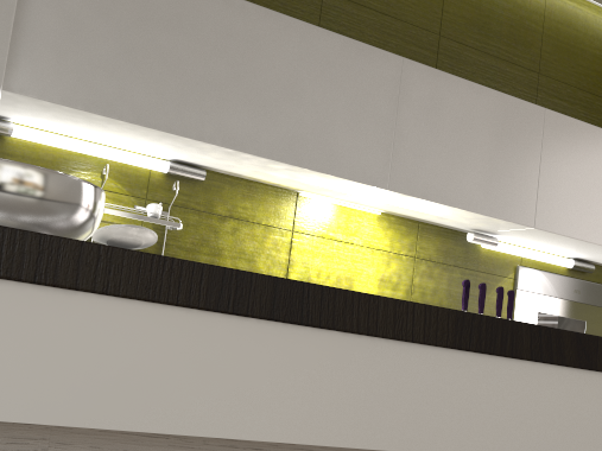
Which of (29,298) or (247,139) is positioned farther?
(247,139)

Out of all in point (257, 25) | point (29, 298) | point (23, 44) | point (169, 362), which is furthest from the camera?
point (257, 25)

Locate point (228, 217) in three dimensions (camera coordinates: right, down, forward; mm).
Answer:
(-225, -24, 3320)

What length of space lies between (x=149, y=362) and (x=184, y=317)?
7cm

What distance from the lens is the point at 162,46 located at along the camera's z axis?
286 cm

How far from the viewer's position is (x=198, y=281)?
121 cm

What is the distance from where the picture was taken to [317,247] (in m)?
3.49

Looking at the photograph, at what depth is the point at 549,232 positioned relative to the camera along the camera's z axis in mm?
3627

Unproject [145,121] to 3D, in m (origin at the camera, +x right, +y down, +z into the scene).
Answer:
(-0.41, -0.27, 2.82)

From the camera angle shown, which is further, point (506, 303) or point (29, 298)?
point (506, 303)

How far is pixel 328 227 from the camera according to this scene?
11.6 ft

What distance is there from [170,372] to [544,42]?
328 centimetres

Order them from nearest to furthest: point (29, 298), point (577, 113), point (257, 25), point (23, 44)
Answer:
point (29, 298) < point (23, 44) < point (257, 25) < point (577, 113)

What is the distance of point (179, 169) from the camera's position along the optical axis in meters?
3.19

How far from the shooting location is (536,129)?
3.62 meters

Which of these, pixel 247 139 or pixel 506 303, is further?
pixel 506 303

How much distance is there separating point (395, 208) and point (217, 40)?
928 mm

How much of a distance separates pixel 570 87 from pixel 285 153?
65.6 inches

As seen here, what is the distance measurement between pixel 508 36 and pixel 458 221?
86 cm

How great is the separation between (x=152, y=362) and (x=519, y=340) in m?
0.56

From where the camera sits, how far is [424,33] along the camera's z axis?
150 inches

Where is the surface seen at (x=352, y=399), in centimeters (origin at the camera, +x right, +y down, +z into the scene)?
(6, 22, 132)

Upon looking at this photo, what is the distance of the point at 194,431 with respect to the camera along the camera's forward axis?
1201 millimetres
